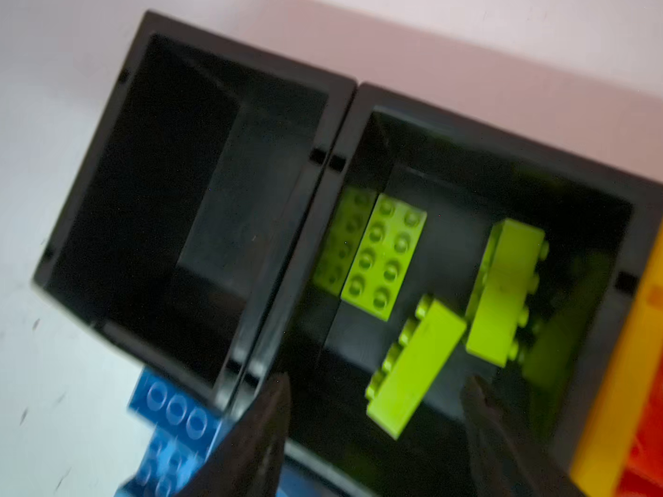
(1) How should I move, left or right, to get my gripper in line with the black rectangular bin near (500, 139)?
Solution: Right.
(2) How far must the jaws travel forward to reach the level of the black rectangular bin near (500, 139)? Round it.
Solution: Approximately 6 centimetres.
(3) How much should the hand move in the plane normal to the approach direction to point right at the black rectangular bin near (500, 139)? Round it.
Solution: Right: 5 centimetres / up: 6 centimetres.
